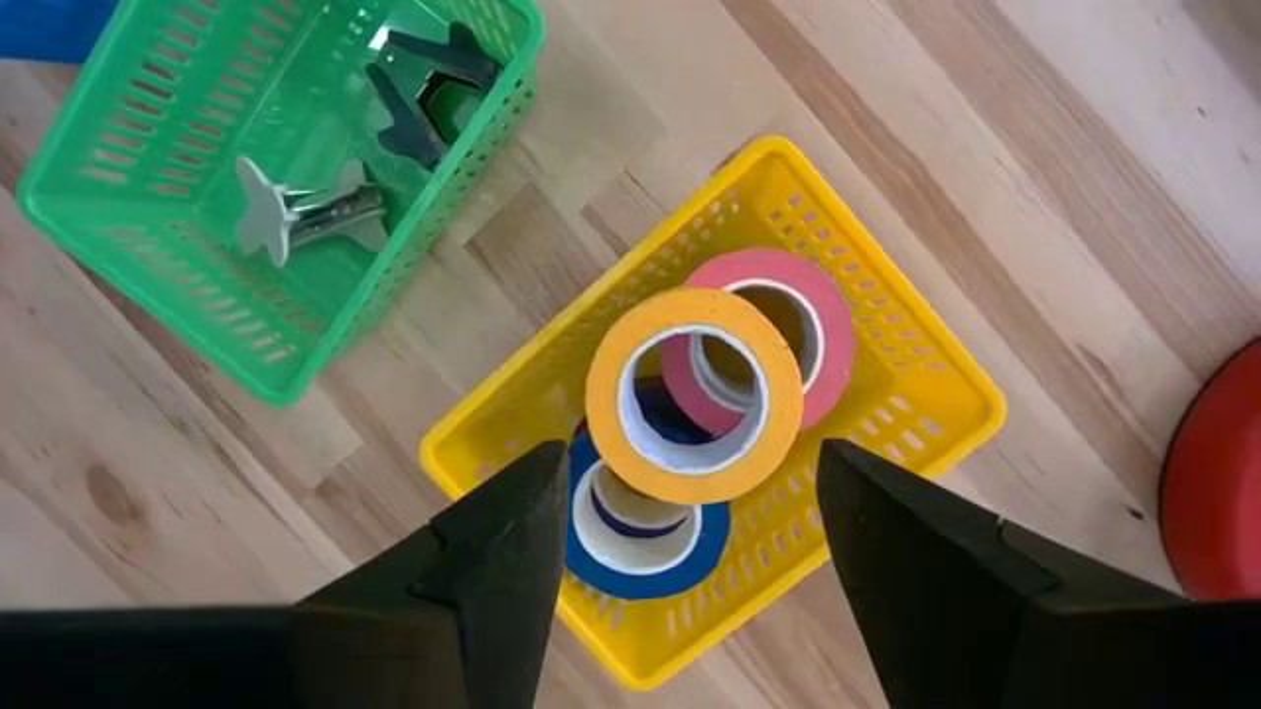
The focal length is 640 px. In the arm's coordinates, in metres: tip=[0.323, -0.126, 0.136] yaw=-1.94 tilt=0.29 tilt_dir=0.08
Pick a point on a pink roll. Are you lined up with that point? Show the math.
Pink roll: pixel (712, 396)
Spot straight below the gripper: (714, 386)
Offset right in the image ≈ -0.001 m
Offset up in the image ≈ -0.004 m
Image right, in the arm's axes = (cos(yaw), sin(yaw)) = (cos(-1.94), sin(-1.94)) = (-0.361, -0.933)
Image up, in the arm's axes = (-sin(yaw), cos(yaw)) = (0.933, -0.361)
Move = offset right × image right + offset up × image up = -0.001 × (-0.361, -0.933) + (-0.004) × (0.933, -0.361) = (-0.003, 0.002) m
Target = tip + move = (0.323, -0.126) + (-0.003, 0.002) = (0.320, -0.124) m
Length of the move = √((-0.003)² + 0.002²) = 0.004 m
Lined up (within 0.02 m)? 0.004 < 0.02, so yes
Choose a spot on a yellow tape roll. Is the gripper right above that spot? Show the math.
Yellow tape roll: pixel (712, 471)
Spot straight below the gripper: (714, 386)
Offset right in the image ≈ -0.001 m
Offset up in the image ≈ -0.021 m
Image right, in the arm's axes = (cos(yaw), sin(yaw)) = (cos(-1.94), sin(-1.94)) = (-0.361, -0.933)
Image up, in the arm's axes = (-sin(yaw), cos(yaw)) = (0.933, -0.361)
Move = offset right × image right + offset up × image up = -0.001 × (-0.361, -0.933) + (-0.021) × (0.933, -0.361) = (-0.019, 0.009) m
Target = tip + move = (0.323, -0.126) + (-0.019, 0.009) = (0.304, -0.117) m
Length of the move = √((-0.019)² + 0.009²) = 0.021 m
Lined up (within 0.02 m)? 0.021 ≥ 0.02, so no
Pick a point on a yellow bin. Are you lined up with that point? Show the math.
Yellow bin: pixel (921, 410)
Spot straight below the gripper: (714, 386)
Offset right in the image ≈ 0.070 m
Offset up in the image ≈ -0.011 m
Image right, in the arm's axes = (cos(yaw), sin(yaw)) = (cos(-1.94), sin(-1.94)) = (-0.361, -0.933)
Image up, in the arm's axes = (-sin(yaw), cos(yaw)) = (0.933, -0.361)
Move = offset right × image right + offset up × image up = 0.070 × (-0.361, -0.933) + (-0.011) × (0.933, -0.361) = (-0.036, -0.061) m
Target = tip + move = (0.323, -0.126) + (-0.036, -0.061) = (0.287, -0.187) m
Length of the move = √((-0.036)² + (-0.061)²) = 0.071 m
Lined up (within 0.02 m)? 0.071 ≥ 0.02, so no
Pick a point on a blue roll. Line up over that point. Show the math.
Blue roll: pixel (637, 570)
Spot straight below the gripper: (714, 386)
Offset right in the image ≈ -0.025 m
Offset up in the image ≈ -0.062 m
Image right, in the arm's axes = (cos(yaw), sin(yaw)) = (cos(-1.94), sin(-1.94)) = (-0.361, -0.933)
Image up, in the arm's axes = (-sin(yaw), cos(yaw)) = (0.933, -0.361)
Move = offset right × image right + offset up × image up = -0.025 × (-0.361, -0.933) + (-0.062) × (0.933, -0.361) = (-0.049, 0.046) m
Target = tip + move = (0.323, -0.126) + (-0.049, 0.046) = (0.274, -0.080) m
Length of the move = √((-0.049)² + 0.046²) = 0.067 m
Lined up before moving (within 0.02 m)? 0.067 ≥ 0.02, so no
